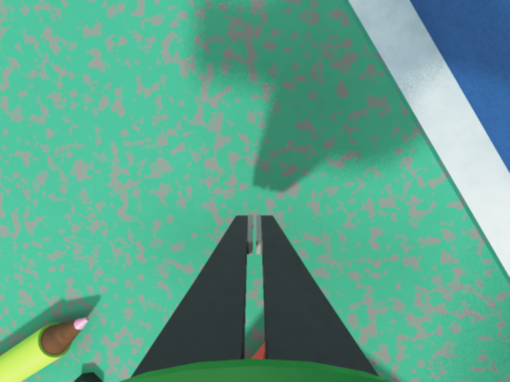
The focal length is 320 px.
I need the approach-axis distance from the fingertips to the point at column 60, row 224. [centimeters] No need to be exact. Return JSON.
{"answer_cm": 3}

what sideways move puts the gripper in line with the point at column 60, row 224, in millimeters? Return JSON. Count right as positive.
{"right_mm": -94}

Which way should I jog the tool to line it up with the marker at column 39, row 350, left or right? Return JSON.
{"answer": "left"}

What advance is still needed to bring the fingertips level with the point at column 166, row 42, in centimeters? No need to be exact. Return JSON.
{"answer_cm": 4}

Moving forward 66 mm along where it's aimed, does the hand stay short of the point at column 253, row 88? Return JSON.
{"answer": false}

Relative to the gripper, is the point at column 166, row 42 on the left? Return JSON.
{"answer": true}

